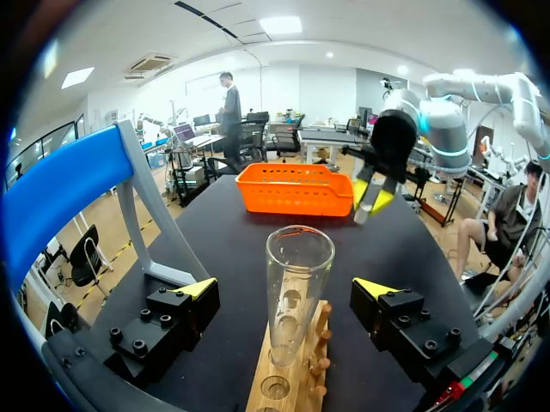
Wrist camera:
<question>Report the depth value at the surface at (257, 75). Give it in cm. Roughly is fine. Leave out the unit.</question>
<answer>392</answer>
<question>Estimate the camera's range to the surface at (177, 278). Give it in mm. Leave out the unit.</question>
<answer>260</answer>
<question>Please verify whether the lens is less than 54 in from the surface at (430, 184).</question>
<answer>No.</answer>
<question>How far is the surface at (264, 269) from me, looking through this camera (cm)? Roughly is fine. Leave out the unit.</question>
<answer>31</answer>
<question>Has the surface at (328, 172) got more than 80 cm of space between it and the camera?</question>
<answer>No.</answer>
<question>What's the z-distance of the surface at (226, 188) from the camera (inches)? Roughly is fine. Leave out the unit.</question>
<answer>23</answer>
